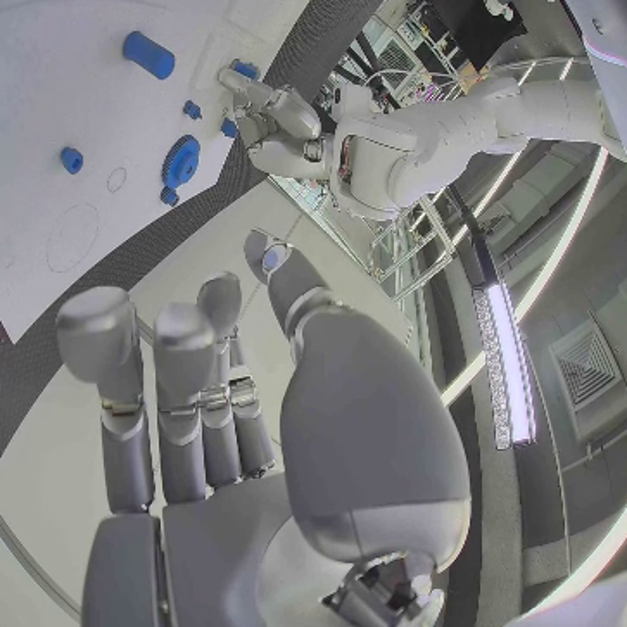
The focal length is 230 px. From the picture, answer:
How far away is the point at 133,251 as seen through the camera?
28.2 centimetres

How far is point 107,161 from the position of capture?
14.3 cm

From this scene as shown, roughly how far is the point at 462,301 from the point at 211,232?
9.553 feet

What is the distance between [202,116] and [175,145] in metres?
0.05

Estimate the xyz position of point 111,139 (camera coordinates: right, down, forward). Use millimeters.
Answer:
(-167, -127, 132)

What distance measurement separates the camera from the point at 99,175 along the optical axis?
5.55 inches

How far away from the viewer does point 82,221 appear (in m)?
0.15

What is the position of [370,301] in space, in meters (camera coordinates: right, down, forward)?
(0.330, -0.057, 1.339)

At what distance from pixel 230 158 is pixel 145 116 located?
275 millimetres

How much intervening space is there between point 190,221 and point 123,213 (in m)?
0.24

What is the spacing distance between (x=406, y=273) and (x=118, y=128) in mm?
3834

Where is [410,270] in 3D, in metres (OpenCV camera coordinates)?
(1.550, -0.562, 3.592)

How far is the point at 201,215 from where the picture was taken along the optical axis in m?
0.47

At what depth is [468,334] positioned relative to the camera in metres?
2.46

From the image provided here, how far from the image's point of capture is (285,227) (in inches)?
51.41

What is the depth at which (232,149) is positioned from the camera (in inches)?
15.50

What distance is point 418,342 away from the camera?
2.68 meters

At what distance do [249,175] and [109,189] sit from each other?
1.585 ft
